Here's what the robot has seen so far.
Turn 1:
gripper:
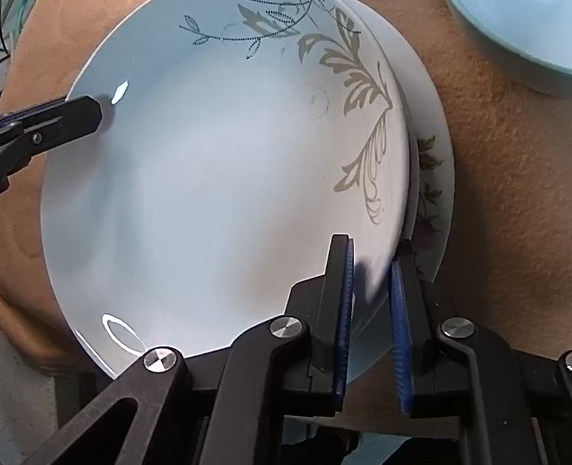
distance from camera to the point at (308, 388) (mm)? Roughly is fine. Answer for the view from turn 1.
Measured from the camera, the point at (308, 388) is 74mm away.

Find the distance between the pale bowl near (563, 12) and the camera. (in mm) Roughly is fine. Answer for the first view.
The pale bowl near (563, 12) is at a depth of 123mm.

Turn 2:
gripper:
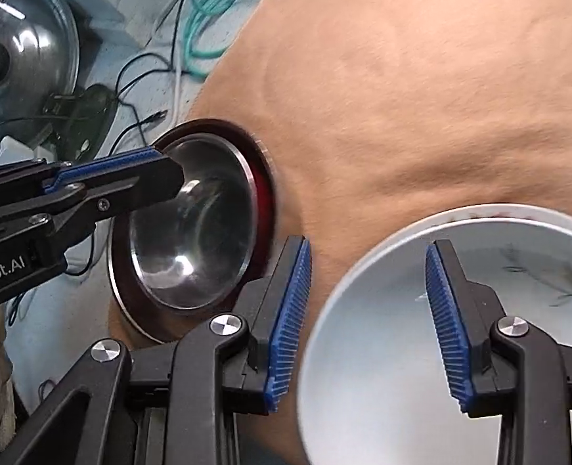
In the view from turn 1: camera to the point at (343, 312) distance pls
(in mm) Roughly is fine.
The camera is separated from the point at (343, 312) by 92mm.

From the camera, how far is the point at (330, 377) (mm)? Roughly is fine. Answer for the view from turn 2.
The point at (330, 377) is at a depth of 205mm.

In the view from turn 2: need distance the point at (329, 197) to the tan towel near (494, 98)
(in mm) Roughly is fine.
As the crow flies, the point at (329, 197) to the tan towel near (494, 98) is 130mm.

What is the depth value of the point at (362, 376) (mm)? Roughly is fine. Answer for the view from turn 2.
The distance from the camera to the point at (362, 376) is 212mm.

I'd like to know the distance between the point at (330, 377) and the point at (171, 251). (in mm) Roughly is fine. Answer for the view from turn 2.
Straight-line distance, the point at (330, 377) to the point at (171, 251): 131mm.

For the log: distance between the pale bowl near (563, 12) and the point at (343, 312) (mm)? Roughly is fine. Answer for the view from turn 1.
The distance of the pale bowl near (563, 12) from the point at (343, 312) is about 154mm.

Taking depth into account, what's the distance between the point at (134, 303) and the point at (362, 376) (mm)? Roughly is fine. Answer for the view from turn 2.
The straight-line distance between the point at (134, 303) and the point at (362, 376) is 149mm.

